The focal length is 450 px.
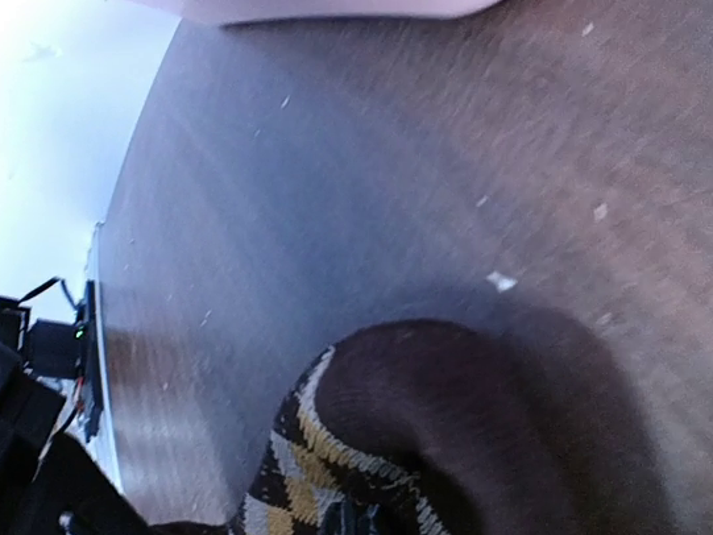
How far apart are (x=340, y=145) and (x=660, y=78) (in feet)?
0.321

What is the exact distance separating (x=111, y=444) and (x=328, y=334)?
0.302m

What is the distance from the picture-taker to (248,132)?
20.3cm

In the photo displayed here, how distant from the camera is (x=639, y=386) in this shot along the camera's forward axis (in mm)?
62

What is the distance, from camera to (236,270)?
0.591 feet

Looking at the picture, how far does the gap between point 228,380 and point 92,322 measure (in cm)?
36.0

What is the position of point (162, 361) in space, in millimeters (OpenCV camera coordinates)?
(-109, 53, 232)

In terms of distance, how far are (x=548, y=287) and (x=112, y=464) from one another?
36.1 centimetres

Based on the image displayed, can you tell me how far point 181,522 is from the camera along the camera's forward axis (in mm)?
138

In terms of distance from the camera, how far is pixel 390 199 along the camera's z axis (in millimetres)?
118

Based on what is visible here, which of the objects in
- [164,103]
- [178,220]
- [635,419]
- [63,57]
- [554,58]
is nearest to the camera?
[635,419]

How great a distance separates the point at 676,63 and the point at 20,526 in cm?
17.4

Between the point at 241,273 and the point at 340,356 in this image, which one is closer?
the point at 340,356

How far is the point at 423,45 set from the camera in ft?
0.394

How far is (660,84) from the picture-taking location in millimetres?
66

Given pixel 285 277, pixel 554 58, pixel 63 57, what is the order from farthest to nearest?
pixel 63 57
pixel 285 277
pixel 554 58

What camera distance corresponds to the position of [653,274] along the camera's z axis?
64mm

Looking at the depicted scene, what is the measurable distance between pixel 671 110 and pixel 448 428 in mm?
71

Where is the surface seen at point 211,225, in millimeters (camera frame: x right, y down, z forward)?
(-71, -21, 212)

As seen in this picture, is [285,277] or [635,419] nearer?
[635,419]

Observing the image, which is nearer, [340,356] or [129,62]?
[340,356]

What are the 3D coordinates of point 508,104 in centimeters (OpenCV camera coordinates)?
(3.5, -3.7, 9.4)

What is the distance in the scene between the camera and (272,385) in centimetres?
14.3
